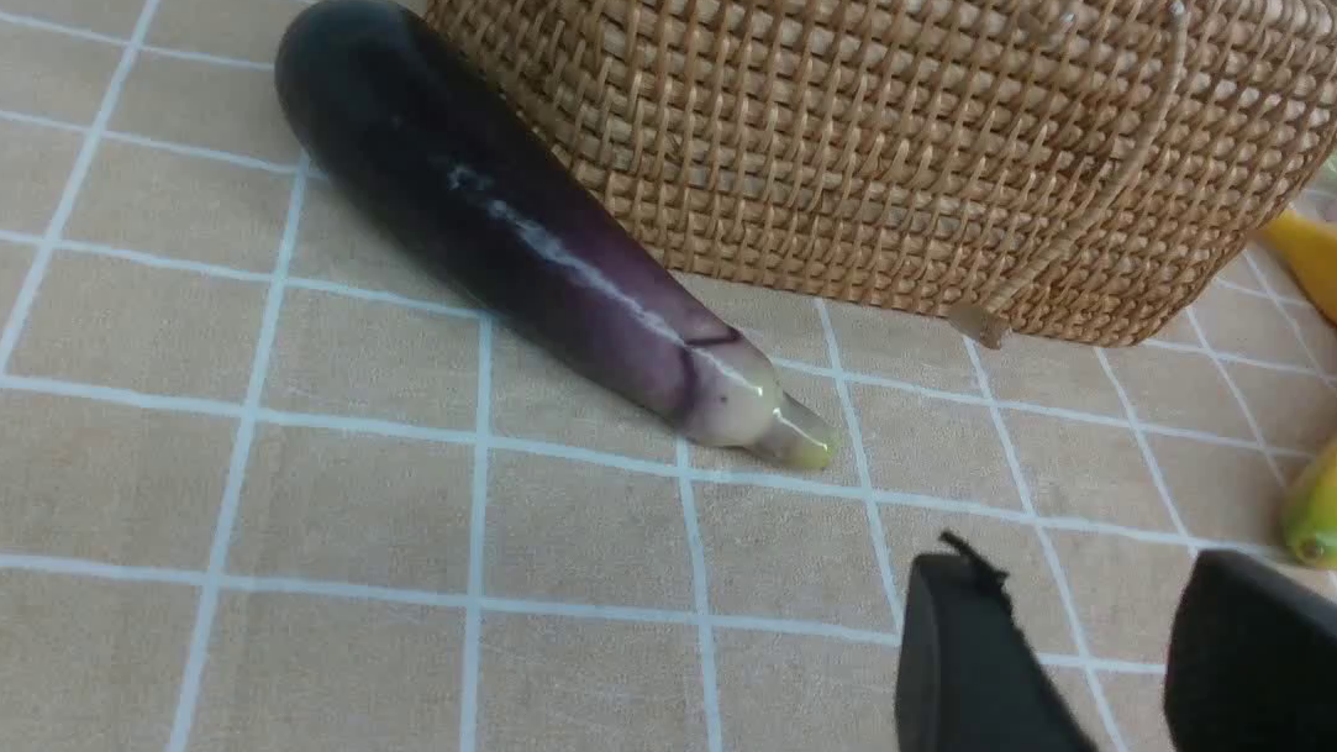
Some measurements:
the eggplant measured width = 3.7 centimeters
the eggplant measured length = 15.0 centimeters
